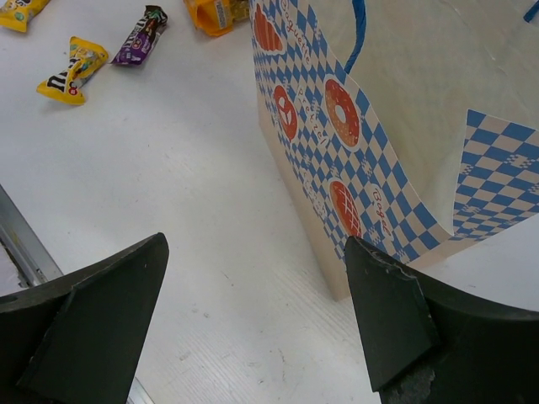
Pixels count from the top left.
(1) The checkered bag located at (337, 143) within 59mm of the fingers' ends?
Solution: Nope
